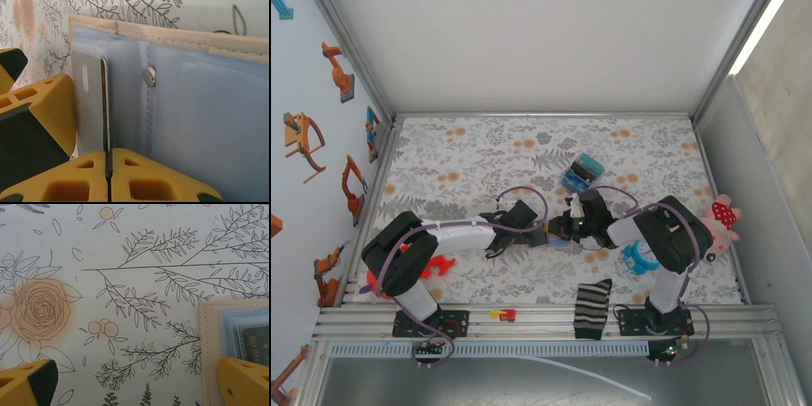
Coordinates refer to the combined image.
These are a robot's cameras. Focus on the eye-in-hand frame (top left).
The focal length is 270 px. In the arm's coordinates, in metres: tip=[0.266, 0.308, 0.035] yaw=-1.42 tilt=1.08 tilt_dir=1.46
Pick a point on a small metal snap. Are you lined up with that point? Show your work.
Small metal snap: pixel (149, 77)
Going straight down, the gripper lands at: (147, 151)
Offset right in the image ≈ -0.001 m
Offset up in the image ≈ 0.029 m
Image right, in the arm's axes = (cos(yaw), sin(yaw)) = (cos(-1.42), sin(-1.42)) = (0.150, -0.989)
Image up, in the arm's axes = (-sin(yaw), cos(yaw)) = (0.989, 0.150)
Move = offset right × image right + offset up × image up = -0.001 × (0.150, -0.989) + 0.029 × (0.989, 0.150) = (0.029, 0.005) m
New position = tip + move = (0.266, 0.308) + (0.029, 0.005) = (0.295, 0.313) m
Length of the move = √(0.029² + 0.005²) = 0.029 m
Lined up (within 0.02 m)? 0.029 ≥ 0.02, so no
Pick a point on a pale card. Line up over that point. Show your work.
Pale card: pixel (99, 100)
Going straight down, the gripper lands at: (147, 151)
Offset right in the image ≈ -0.023 m
Offset up in the image ≈ 0.015 m
Image right, in the arm's axes = (cos(yaw), sin(yaw)) = (cos(-1.42), sin(-1.42)) = (0.150, -0.989)
Image up, in the arm's axes = (-sin(yaw), cos(yaw)) = (0.989, 0.150)
Move = offset right × image right + offset up × image up = -0.023 × (0.150, -0.989) + 0.015 × (0.989, 0.150) = (0.011, 0.025) m
New position = tip + move = (0.266, 0.308) + (0.011, 0.025) = (0.277, 0.333) m
Length of the move = √(0.011² + 0.025²) = 0.027 m
Already lined up (within 0.02 m)? 0.027 ≥ 0.02, so no
